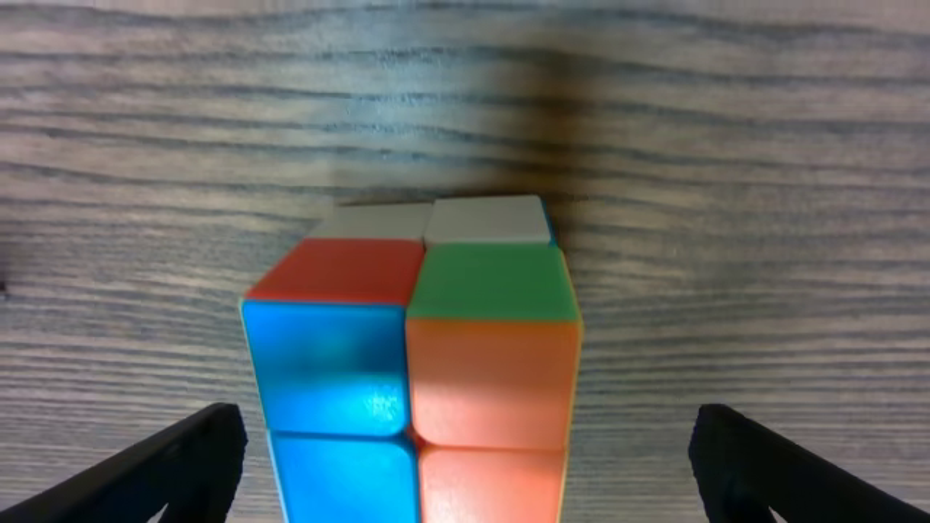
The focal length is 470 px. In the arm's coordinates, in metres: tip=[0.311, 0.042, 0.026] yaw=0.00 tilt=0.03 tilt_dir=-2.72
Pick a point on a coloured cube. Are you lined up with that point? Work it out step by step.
Coloured cube: pixel (346, 478)
Going straight down, the gripper lands at: (459, 432)
Offset right in the image: about -0.019 m
Offset up in the image: about 0.004 m
Image right, in the arm's axes = (cos(yaw), sin(yaw)) = (cos(0.00), sin(0.00)) = (1.000, 0.000)
Image up, in the arm's axes = (-sin(yaw), cos(yaw)) = (0.000, 1.000)
Move = offset right * image right + offset up * image up = -0.019 * (1.000, 0.000) + 0.004 * (0.000, 1.000) = (-0.019, 0.004) m
Goal = tip + move = (0.311, 0.042) + (-0.019, 0.004) = (0.292, 0.046) m
Length of the move = sqrt((-0.019)^2 + 0.004^2) = 0.019 m
Lined up (within 0.02 m)? 0.019 < 0.02, so yes
